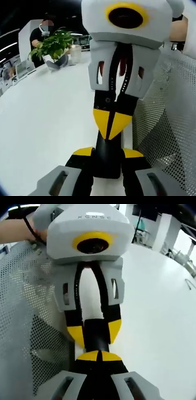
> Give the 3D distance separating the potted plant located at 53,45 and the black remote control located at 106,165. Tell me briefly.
Straight line: 70.0cm.
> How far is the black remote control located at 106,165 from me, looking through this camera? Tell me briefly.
The camera is 8.1cm from the black remote control located at 106,165.
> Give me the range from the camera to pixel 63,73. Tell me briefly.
It's about 45.0cm away.
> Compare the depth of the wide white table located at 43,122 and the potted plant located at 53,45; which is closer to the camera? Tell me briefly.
It looks like the wide white table is nearer.
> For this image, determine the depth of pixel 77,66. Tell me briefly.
52.9cm from the camera.
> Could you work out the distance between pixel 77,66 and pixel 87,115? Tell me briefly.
Just about 43.9cm.
